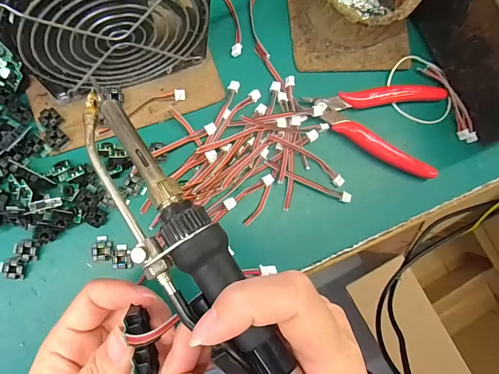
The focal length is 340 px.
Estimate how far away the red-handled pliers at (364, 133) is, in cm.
28.3
